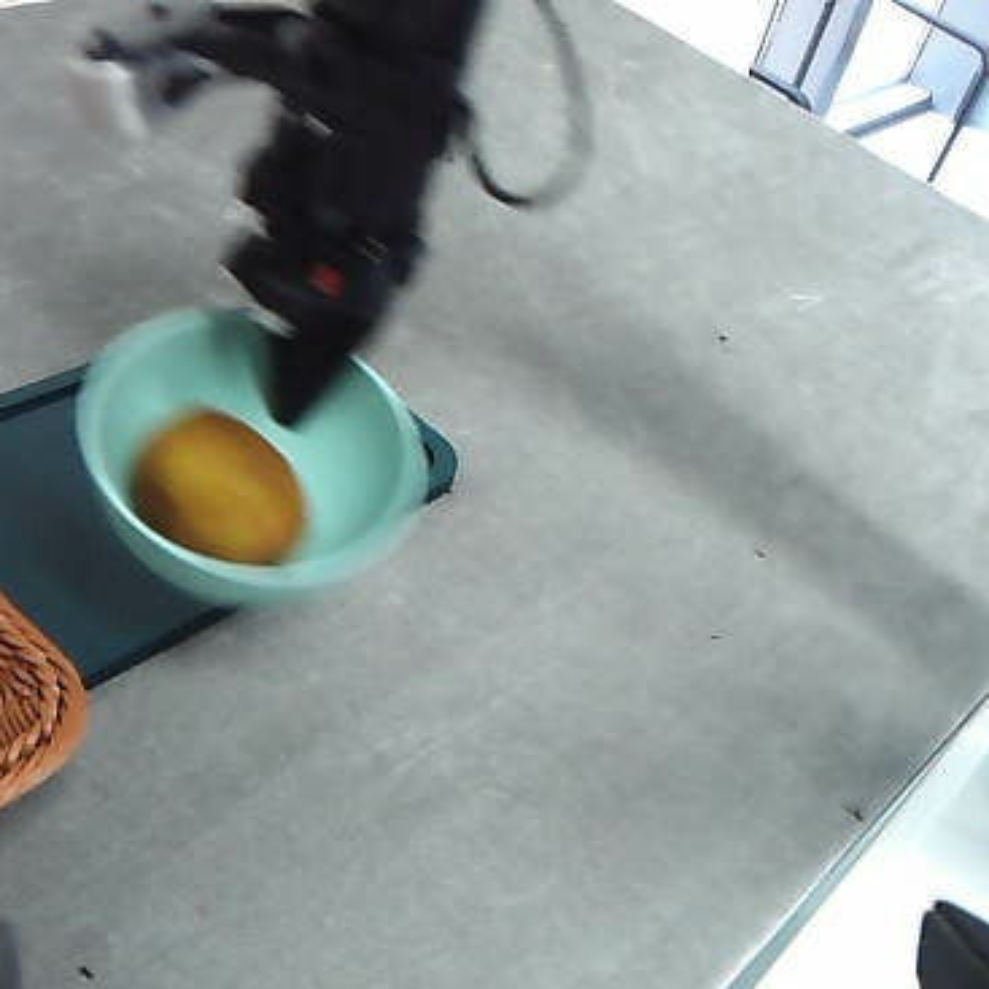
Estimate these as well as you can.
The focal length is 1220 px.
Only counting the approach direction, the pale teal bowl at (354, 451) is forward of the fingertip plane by 17.1 in.
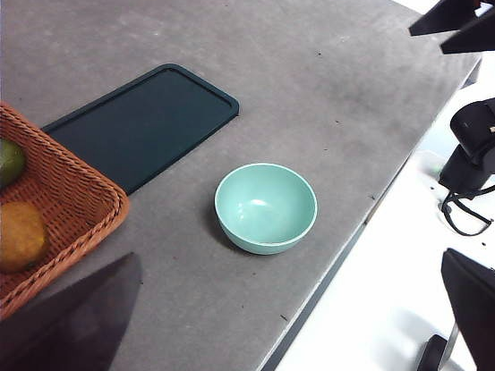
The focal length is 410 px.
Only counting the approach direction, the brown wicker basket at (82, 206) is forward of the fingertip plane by 12.2 in.
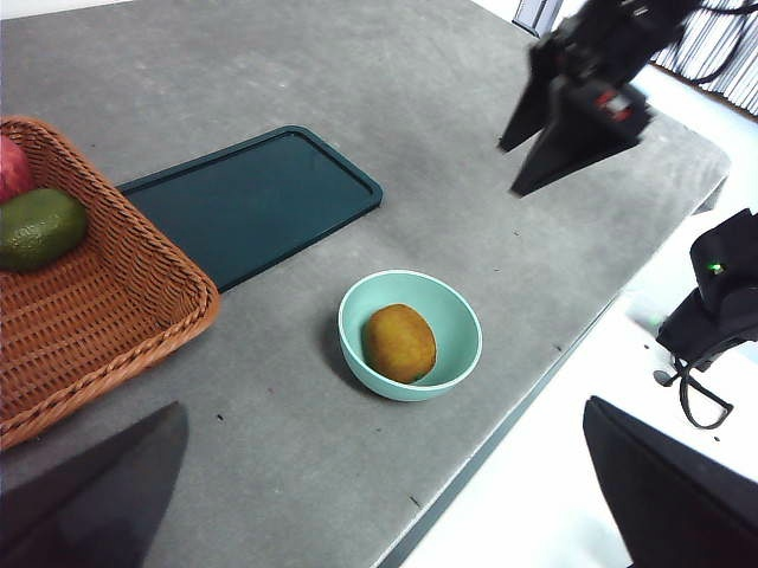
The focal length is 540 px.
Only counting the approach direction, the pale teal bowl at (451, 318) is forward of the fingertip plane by 12.9 in.
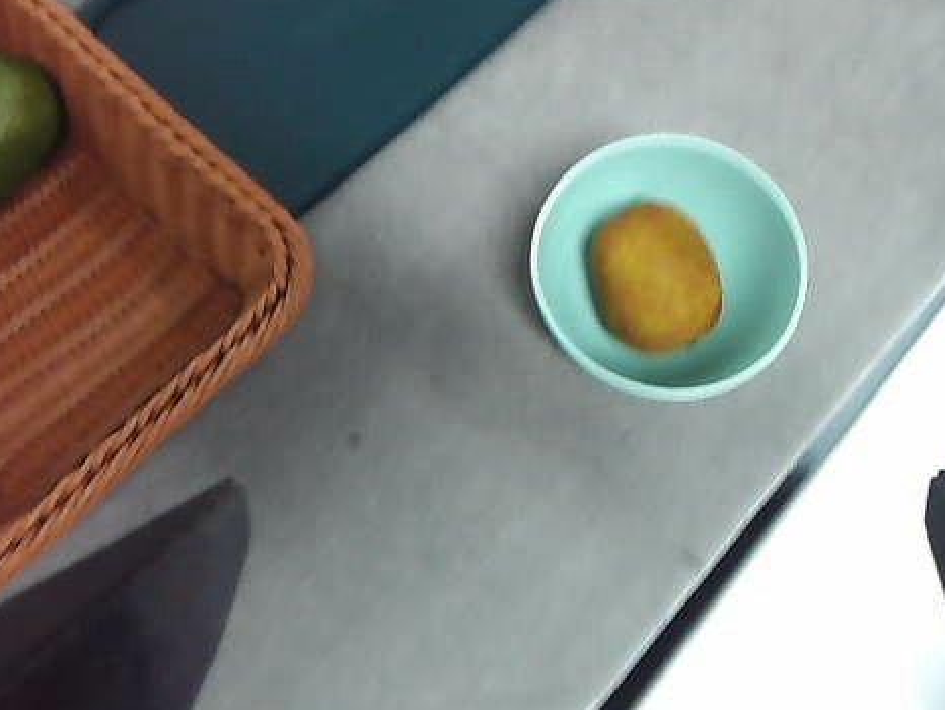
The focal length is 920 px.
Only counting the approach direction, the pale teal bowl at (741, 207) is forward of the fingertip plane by 12.1 in.
